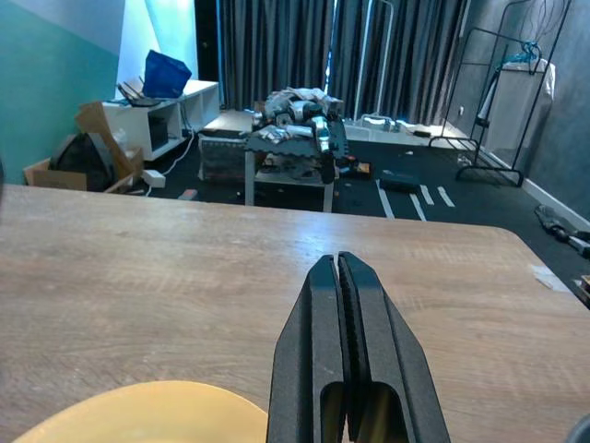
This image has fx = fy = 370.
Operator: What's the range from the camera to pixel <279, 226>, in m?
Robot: 0.539 meters
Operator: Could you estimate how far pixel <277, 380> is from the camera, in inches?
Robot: 2.9 inches
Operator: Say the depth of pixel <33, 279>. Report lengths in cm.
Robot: 40.1 centimeters
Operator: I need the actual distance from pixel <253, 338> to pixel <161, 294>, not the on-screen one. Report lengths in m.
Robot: 0.117 meters
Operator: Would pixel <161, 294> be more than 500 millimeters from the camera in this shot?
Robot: no
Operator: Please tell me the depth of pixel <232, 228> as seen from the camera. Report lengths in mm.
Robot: 526 millimeters
